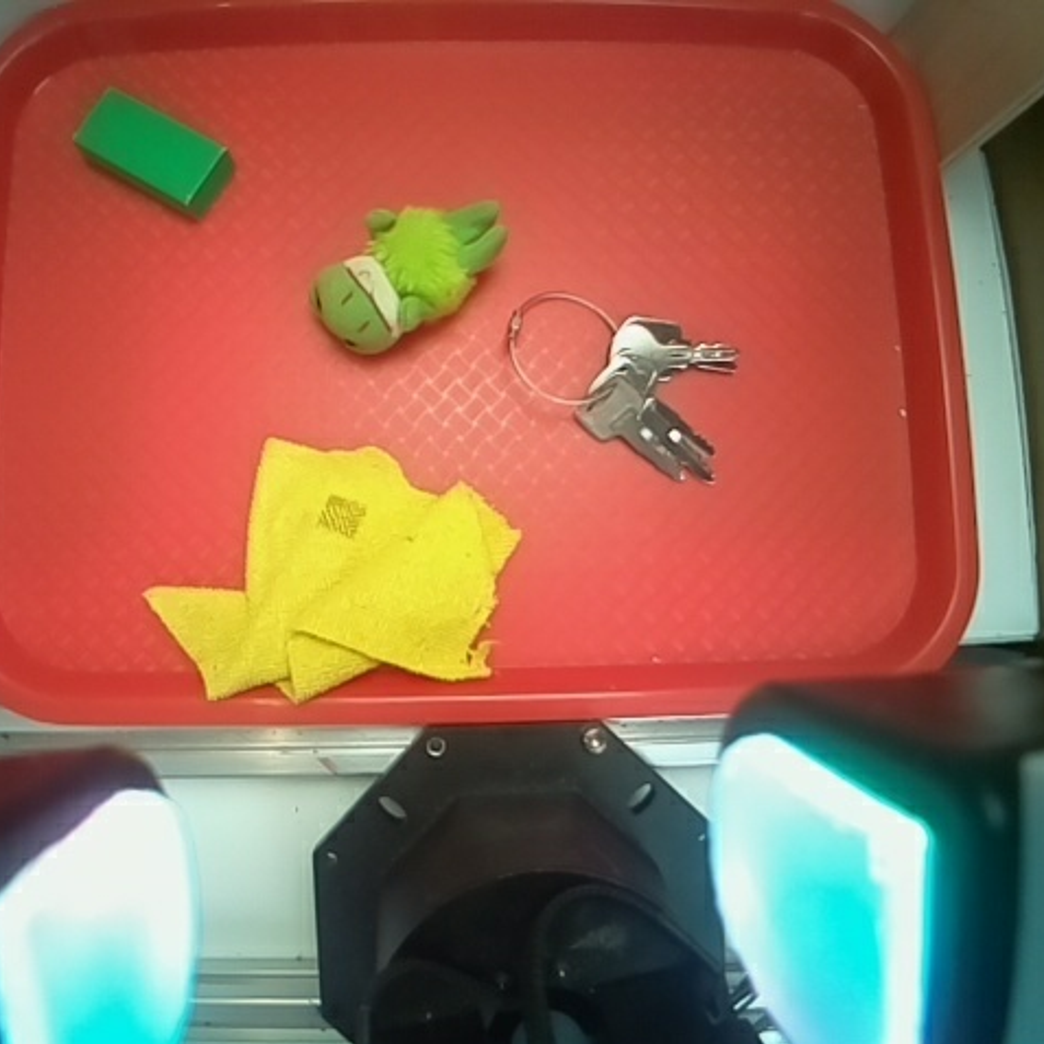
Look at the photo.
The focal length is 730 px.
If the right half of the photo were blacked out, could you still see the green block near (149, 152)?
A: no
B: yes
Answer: B
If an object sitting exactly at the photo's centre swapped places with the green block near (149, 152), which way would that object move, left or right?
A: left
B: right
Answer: A
